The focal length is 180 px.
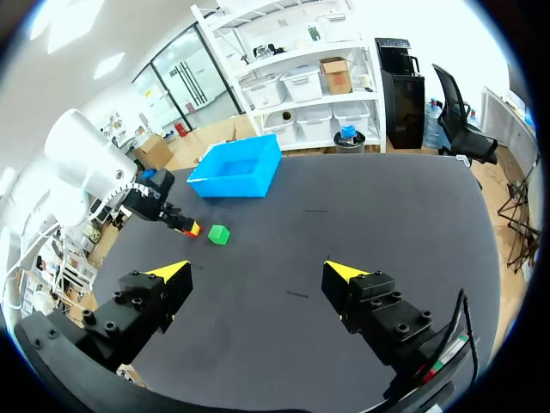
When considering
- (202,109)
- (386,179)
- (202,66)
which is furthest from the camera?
(202,109)

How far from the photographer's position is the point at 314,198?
0.36m

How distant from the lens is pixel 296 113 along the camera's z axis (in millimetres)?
1454

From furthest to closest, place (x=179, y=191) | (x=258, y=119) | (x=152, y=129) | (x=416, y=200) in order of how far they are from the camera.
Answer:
1. (x=152, y=129)
2. (x=258, y=119)
3. (x=179, y=191)
4. (x=416, y=200)

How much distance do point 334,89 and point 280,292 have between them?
135.4 centimetres

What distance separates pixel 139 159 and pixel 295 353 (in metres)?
3.76

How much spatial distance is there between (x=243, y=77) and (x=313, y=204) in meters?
1.83

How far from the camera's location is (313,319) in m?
0.21

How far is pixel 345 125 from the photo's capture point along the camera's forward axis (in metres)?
1.27

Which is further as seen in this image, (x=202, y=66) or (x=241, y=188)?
(x=202, y=66)

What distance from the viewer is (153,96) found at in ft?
10.68

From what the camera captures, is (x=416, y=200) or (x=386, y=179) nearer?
(x=416, y=200)

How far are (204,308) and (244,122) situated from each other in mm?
2950

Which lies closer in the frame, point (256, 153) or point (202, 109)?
point (256, 153)

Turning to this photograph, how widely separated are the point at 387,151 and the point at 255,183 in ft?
4.89

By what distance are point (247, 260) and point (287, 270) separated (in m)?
0.08

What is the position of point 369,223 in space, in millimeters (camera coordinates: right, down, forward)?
(179, 39, 276)

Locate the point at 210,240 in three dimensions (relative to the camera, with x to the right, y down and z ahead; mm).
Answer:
(-120, 88, 388)

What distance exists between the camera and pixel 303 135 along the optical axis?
1569mm

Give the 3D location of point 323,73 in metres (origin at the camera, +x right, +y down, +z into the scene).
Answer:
(0.432, -0.938, 1.049)

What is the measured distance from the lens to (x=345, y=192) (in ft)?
1.11

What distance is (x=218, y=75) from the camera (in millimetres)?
2829

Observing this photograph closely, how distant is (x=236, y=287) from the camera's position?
29.0 cm
